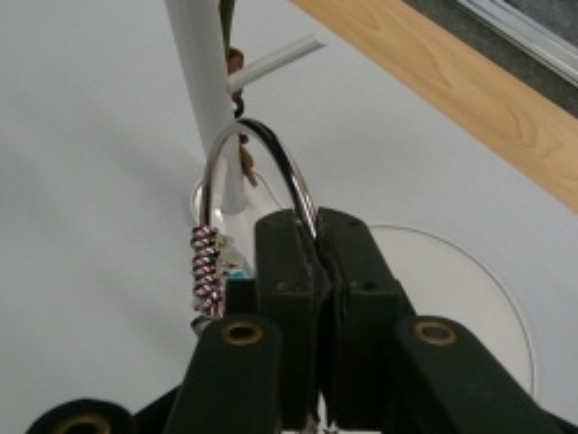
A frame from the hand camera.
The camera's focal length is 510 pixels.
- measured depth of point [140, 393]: 12 inches
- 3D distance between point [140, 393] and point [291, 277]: 10 inches
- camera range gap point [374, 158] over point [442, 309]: 2 inches
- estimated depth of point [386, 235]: 13 inches
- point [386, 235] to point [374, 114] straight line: 4 inches
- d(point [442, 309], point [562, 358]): 3 inches
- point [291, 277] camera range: 3 inches
